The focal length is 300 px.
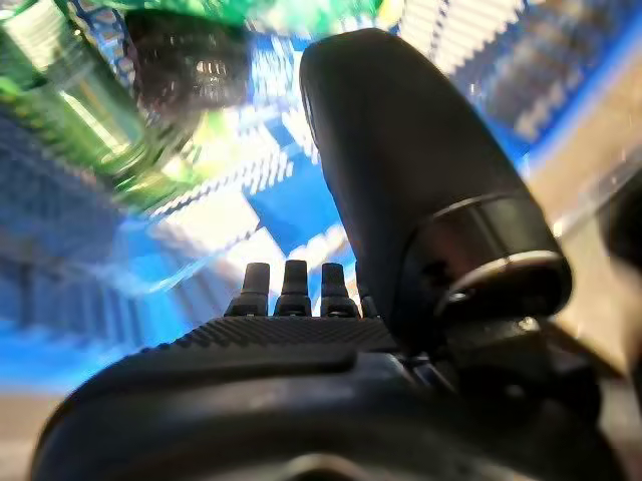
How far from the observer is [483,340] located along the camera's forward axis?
2.01 inches

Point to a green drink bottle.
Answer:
(73,103)

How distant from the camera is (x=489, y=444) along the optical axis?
0.041m

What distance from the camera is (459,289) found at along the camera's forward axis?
0.048 meters

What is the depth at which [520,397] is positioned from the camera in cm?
4.6

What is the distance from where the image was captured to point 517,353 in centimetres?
4.9

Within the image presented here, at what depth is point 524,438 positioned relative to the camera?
4.2cm

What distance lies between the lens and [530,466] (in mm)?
40
